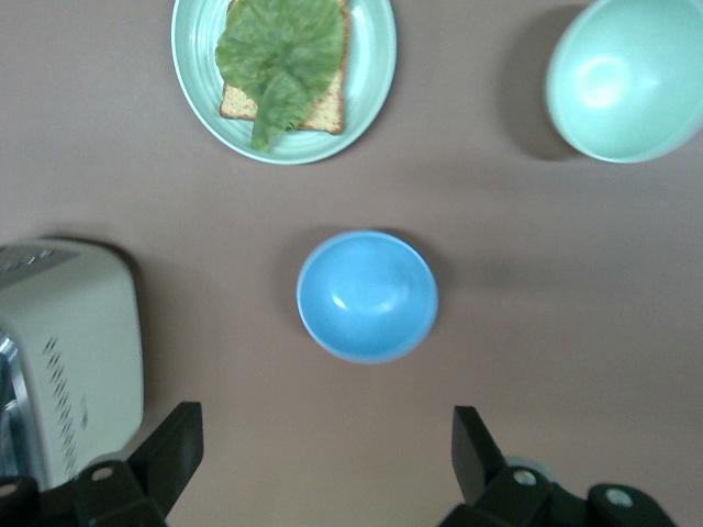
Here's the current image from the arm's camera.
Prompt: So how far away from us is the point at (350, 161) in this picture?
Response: 42.9 cm

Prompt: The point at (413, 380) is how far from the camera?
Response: 50.3 cm

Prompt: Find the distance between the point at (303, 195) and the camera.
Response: 44.2 cm

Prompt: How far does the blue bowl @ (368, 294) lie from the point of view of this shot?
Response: 46.1 cm

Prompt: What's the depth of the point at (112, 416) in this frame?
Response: 43.7 cm

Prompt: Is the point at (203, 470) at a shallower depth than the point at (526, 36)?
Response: no

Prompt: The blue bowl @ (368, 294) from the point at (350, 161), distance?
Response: 14.1 cm

